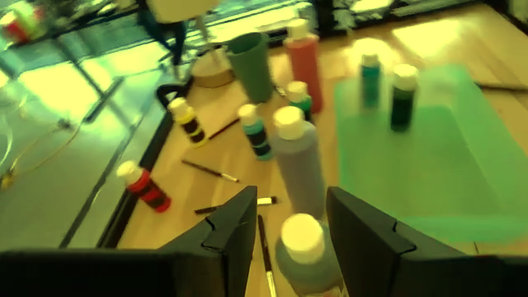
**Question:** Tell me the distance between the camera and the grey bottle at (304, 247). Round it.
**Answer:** 17 centimeters.

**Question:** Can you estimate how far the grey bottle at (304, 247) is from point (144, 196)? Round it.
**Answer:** 31 centimeters.

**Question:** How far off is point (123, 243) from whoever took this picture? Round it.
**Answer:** 41 centimeters.

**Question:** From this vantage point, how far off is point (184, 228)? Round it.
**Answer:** 40 centimeters.

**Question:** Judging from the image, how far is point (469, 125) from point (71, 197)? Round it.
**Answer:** 227 centimeters.

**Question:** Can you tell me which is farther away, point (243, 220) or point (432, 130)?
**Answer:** Point (432, 130).

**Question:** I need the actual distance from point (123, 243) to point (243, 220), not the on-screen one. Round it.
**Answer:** 42 centimeters.

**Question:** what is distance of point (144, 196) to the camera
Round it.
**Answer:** 40 centimeters.

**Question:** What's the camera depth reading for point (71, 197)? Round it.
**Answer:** 187 centimeters.

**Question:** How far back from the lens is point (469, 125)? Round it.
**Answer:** 39 centimeters.

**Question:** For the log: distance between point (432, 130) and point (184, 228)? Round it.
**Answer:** 40 centimeters.

